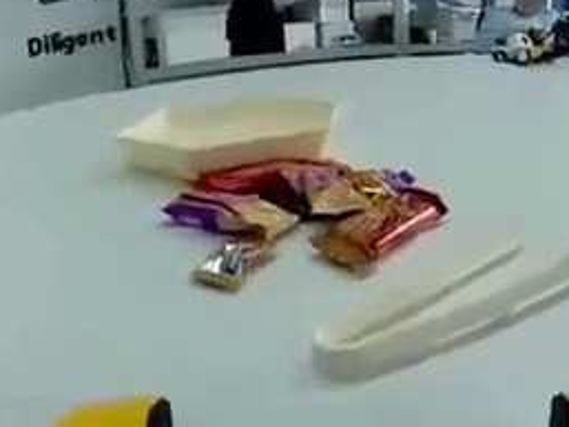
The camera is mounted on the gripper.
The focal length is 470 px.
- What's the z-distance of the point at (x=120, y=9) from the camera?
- 2.37 metres or so.
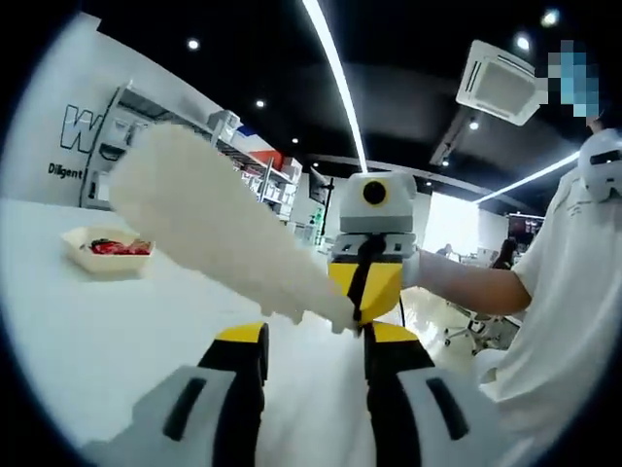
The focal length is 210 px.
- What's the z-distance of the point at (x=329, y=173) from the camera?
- 5.57 metres or so.
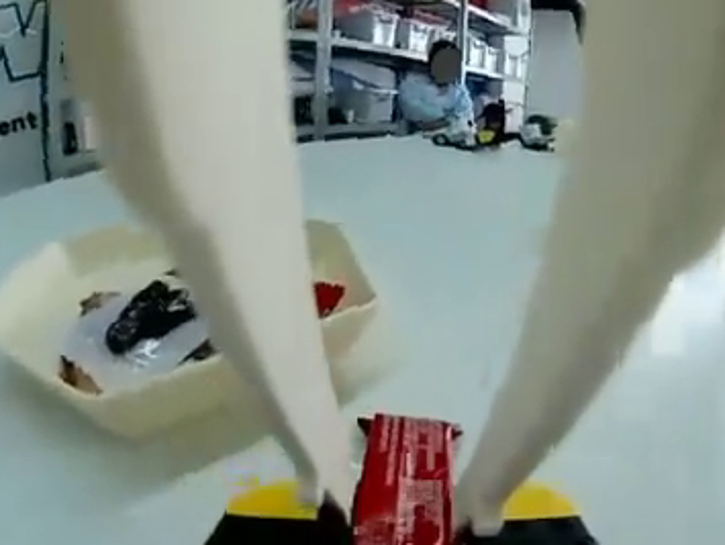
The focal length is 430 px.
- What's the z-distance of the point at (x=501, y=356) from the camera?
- 0.20 metres or so.
